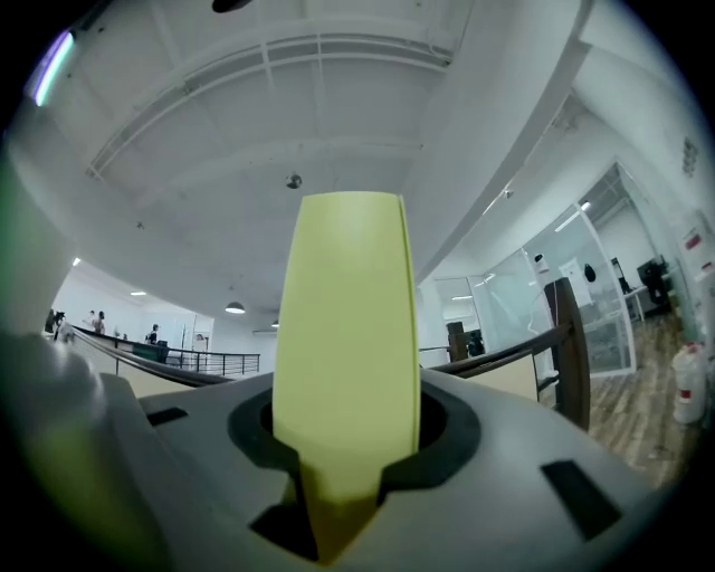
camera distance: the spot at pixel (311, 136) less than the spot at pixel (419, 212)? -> Yep
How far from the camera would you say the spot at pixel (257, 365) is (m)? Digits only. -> 5.86
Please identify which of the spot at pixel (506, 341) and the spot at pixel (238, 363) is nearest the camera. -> spot at pixel (506, 341)
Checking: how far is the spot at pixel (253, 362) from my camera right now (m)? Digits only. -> 5.68
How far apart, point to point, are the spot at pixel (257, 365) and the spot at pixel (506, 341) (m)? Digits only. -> 8.06
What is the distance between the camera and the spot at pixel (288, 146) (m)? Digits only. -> 1.75
